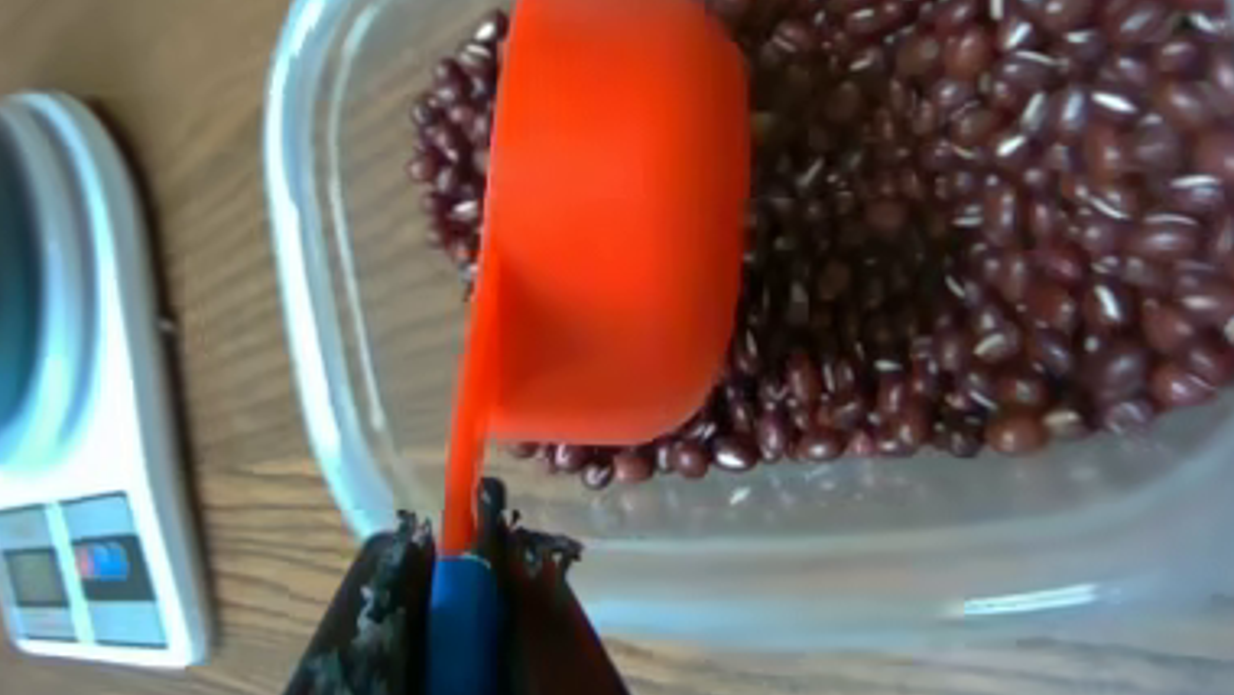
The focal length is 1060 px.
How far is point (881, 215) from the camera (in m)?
0.17
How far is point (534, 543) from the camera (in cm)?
8.7
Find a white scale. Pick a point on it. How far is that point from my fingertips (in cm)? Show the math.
Where the fingertips would meet: pixel (485, 594), depth: about 9.5 cm
White scale: pixel (82, 482), depth: about 38.2 cm
Forward = object depth - fingertip depth = 38.2 - 9.5 = 28.7 cm
Right of the fingertips: about -14.7 cm
Down from the fingertips: about 6.5 cm
Distance = sqrt(forward^2 + right^2 + down^2) = sqrt(28.7^2 + (-14.7)^2 + 6.5^2) = 32.9 cm
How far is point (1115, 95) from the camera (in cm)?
13.0
